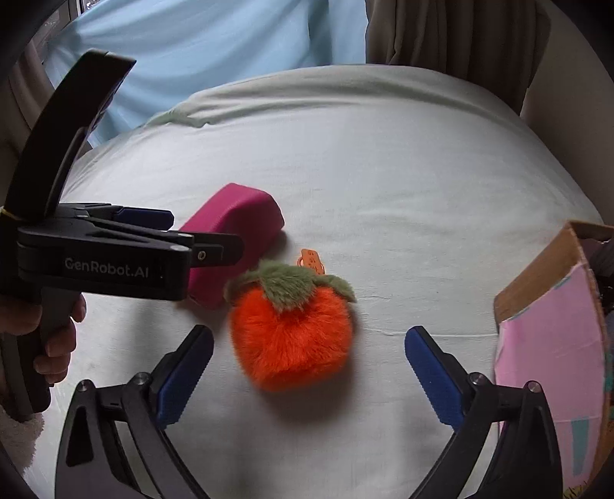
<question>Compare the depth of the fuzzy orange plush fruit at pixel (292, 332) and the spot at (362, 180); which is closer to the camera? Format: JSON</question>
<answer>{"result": "fuzzy orange plush fruit at pixel (292, 332)"}</answer>
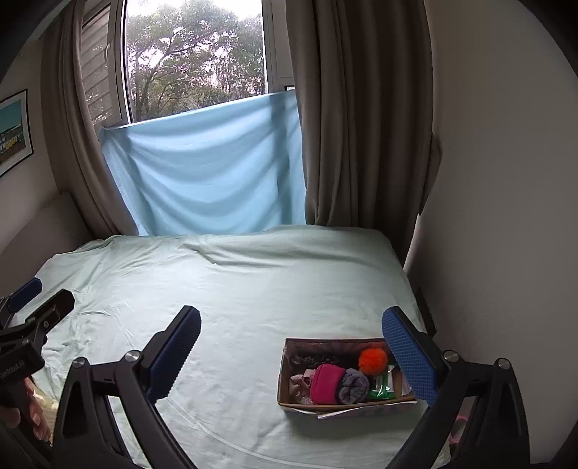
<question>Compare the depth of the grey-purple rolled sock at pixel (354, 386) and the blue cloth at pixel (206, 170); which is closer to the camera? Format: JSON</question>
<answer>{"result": "grey-purple rolled sock"}</answer>
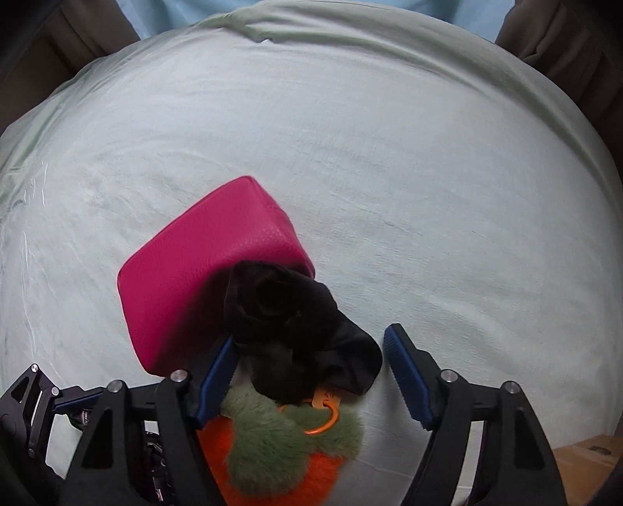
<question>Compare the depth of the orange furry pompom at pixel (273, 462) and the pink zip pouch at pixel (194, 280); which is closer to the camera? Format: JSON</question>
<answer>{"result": "orange furry pompom"}</answer>
